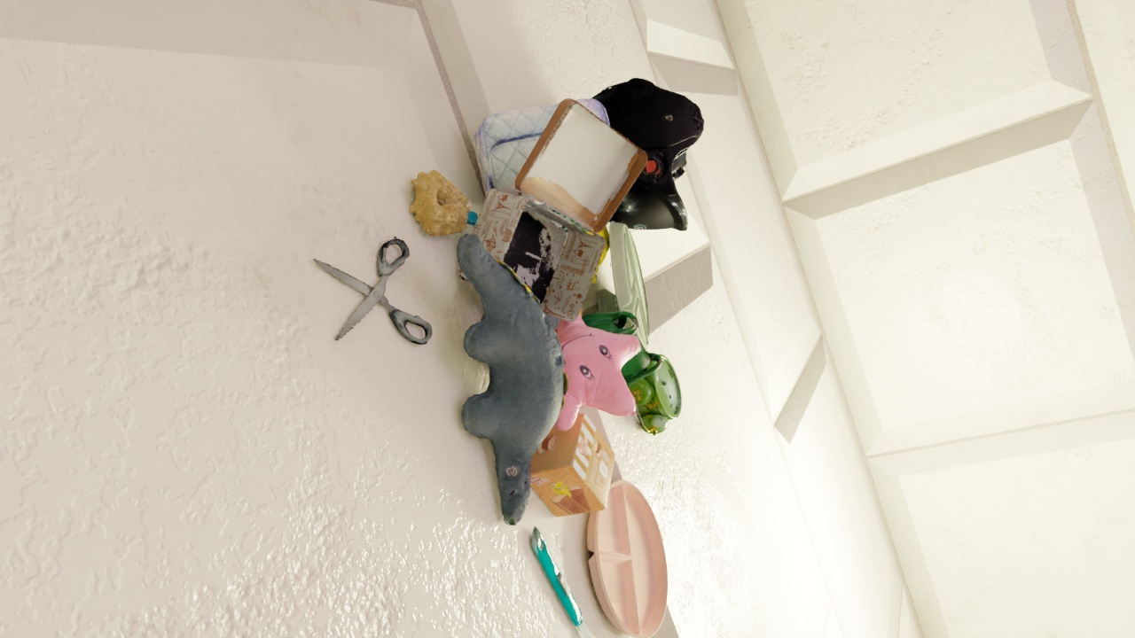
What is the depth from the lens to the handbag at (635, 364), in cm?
124.8
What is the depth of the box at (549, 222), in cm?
107.5
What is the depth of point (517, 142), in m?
1.11
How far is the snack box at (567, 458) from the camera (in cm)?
108.8
